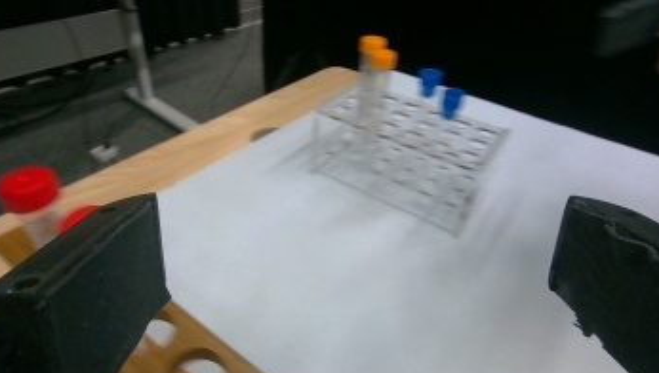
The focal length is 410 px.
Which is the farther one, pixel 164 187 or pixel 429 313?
pixel 164 187

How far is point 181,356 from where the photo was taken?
0.530 ft

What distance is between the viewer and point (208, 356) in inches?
6.49

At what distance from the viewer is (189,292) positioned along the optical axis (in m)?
0.289

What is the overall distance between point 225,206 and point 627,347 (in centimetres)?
32.6

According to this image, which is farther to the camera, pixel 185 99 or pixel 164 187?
pixel 185 99

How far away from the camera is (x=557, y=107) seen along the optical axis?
0.914 metres

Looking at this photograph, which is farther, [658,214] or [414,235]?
[658,214]

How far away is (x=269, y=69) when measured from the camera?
5.239ft

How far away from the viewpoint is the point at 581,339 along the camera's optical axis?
0.283m

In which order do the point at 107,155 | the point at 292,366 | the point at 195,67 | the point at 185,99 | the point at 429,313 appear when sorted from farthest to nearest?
the point at 195,67 → the point at 185,99 → the point at 107,155 → the point at 429,313 → the point at 292,366

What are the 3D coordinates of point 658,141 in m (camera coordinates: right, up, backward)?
(0.608, 0.083, -0.780)

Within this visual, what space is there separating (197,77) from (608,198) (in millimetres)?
1971

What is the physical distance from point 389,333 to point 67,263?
24.5cm

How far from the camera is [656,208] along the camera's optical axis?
0.409 m

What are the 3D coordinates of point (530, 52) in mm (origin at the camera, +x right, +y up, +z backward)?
(439, 294, -921)

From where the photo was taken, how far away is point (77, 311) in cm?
6.2

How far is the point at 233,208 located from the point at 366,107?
151mm

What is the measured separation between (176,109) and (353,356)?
1.731 metres

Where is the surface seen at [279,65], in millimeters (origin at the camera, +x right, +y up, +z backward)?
(-195, 462, -1589)

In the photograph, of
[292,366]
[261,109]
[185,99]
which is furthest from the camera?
[185,99]

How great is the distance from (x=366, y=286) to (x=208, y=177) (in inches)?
7.42

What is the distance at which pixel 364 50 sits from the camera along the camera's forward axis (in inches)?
14.93
